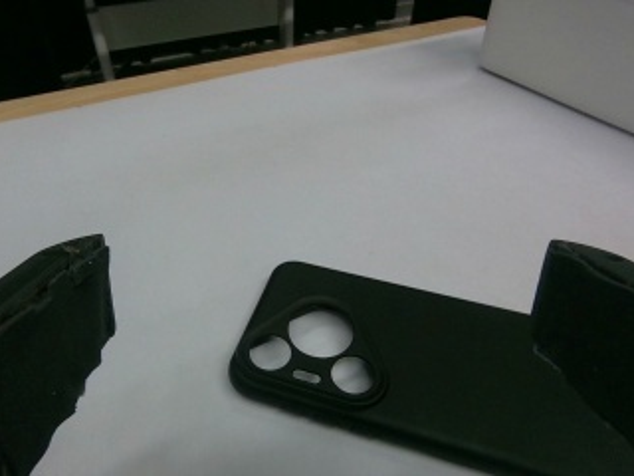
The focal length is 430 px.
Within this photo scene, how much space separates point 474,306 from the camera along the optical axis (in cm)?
20.9

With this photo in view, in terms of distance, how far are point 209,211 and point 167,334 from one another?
94mm

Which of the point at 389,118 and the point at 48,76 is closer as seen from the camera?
the point at 389,118

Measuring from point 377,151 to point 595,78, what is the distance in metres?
0.199

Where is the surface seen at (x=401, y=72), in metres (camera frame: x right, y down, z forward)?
(0.086, -0.171, 0.452)

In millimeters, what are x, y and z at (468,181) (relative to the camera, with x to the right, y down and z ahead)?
(104, -39, 305)

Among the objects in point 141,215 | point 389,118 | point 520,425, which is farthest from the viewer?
point 389,118

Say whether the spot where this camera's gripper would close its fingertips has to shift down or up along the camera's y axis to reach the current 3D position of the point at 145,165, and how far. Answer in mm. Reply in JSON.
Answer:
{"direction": "up", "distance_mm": 59}

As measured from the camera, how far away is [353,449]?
0.164 m

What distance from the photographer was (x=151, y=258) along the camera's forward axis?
9.06 inches

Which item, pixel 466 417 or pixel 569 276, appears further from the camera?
pixel 466 417

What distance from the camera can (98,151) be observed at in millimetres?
308

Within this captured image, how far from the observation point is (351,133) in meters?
0.349

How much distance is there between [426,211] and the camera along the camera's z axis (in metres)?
0.279

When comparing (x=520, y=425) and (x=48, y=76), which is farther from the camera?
(x=48, y=76)

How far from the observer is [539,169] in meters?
0.322

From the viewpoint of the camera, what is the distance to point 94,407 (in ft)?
0.543

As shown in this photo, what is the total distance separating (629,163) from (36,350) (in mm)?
392

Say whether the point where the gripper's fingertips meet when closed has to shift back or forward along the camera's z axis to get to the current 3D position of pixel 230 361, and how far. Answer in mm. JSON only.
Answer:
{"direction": "forward", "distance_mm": 67}

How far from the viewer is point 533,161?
331mm

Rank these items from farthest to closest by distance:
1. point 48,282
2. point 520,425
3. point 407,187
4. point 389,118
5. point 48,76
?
1. point 48,76
2. point 389,118
3. point 407,187
4. point 520,425
5. point 48,282

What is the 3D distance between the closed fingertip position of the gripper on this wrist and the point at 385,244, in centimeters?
14.4

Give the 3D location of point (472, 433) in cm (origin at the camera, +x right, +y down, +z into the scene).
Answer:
(5.7, 7.2, 16.2)

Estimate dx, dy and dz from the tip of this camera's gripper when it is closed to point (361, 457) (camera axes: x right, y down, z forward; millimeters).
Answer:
(16, 76, 49)

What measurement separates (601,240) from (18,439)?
297 millimetres

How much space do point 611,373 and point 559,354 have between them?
0.012 metres

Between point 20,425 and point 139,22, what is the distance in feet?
5.770
